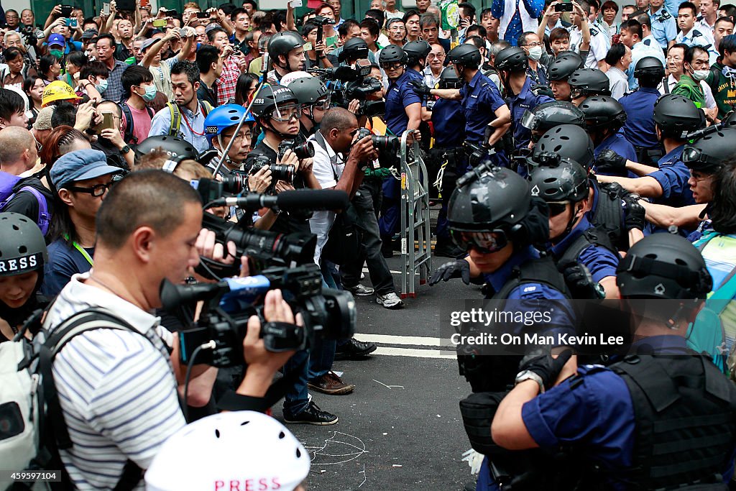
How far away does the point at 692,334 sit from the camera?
321 centimetres

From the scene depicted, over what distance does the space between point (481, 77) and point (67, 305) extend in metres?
8.31

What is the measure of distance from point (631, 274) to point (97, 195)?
2713mm

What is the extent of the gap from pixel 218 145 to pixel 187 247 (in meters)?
4.19

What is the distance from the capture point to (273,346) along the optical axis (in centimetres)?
225

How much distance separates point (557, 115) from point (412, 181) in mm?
2515

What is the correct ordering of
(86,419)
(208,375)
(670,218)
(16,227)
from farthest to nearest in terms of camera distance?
(670,218)
(16,227)
(208,375)
(86,419)

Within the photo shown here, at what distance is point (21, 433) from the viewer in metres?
2.27

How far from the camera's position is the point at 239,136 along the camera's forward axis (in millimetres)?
6211

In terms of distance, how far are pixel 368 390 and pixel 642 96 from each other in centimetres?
469

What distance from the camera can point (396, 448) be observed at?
17.4 ft

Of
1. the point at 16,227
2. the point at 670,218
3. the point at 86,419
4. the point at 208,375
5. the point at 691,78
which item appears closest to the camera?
the point at 86,419

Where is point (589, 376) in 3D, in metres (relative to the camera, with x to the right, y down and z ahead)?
(0.75, 0.45, 2.66)

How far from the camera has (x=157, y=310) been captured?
132 inches

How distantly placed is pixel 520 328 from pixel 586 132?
131 inches

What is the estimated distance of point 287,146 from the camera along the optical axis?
5.64 m

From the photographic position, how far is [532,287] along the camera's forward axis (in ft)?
10.0

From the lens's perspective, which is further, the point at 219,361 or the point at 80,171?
the point at 80,171

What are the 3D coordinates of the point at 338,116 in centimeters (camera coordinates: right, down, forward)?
(-25, -107, 648)

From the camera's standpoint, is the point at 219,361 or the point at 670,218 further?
the point at 670,218

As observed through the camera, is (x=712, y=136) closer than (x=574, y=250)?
No

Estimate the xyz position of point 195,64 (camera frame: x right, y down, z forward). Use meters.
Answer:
(-1.99, -2.08, 8.98)

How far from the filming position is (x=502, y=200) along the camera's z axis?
10.4ft
